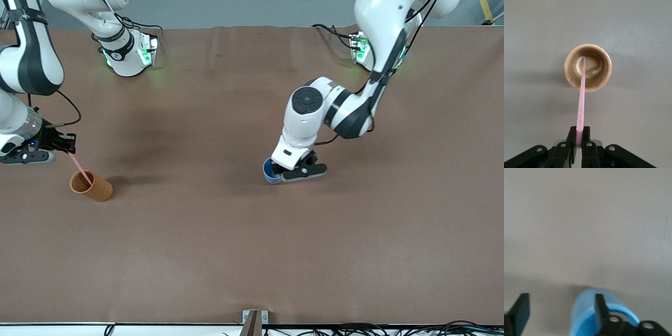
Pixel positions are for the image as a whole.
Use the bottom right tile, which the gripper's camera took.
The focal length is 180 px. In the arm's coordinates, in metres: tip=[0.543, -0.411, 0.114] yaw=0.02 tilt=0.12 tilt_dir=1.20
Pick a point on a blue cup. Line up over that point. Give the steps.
Blue cup: pixel (582, 332)
Spot straight below the gripper: (562, 283)
Error right in the picture ≈ 0.022 m
Error up in the picture ≈ -0.038 m
Picture right, in the arm's axes = (cos(yaw), sin(yaw)) = (cos(0.02), sin(0.02)) = (1.000, 0.020)
Picture up, in the arm's axes = (-sin(yaw), cos(yaw)) = (-0.020, 1.000)
Move = error right · picture right + error up · picture up = 0.022 · (1.000, 0.020) + (-0.038) · (-0.020, 1.000) = (0.023, -0.038) m
New position = tip + move = (0.543, -0.411) + (0.023, -0.038) = (0.566, -0.449) m
Distance to move = √(0.023² + (-0.038)²) = 0.044 m
Lined up before moving (within 0.02 m)? 0.044 ≥ 0.02, so no
